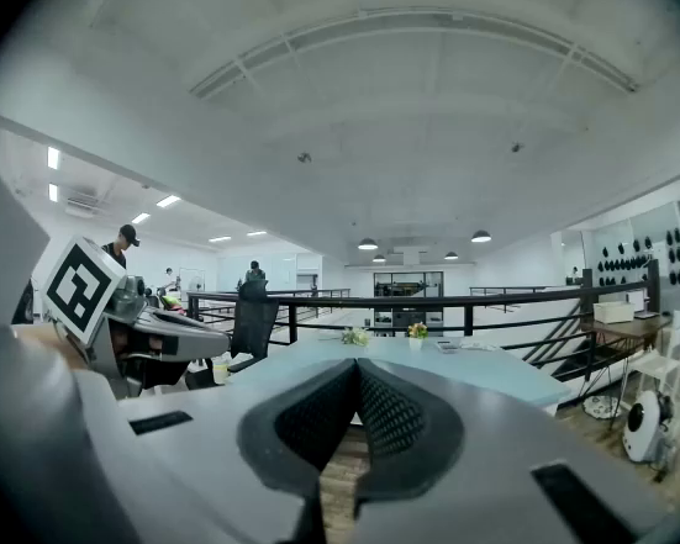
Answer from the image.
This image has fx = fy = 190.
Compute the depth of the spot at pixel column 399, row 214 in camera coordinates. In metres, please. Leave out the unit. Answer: 5.01
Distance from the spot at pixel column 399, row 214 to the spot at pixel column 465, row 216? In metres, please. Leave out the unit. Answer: 1.98
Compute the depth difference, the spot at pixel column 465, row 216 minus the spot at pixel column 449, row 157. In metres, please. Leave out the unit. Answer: 1.74
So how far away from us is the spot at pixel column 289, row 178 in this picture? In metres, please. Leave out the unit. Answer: 3.43
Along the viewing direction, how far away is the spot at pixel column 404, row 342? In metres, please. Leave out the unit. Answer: 1.06
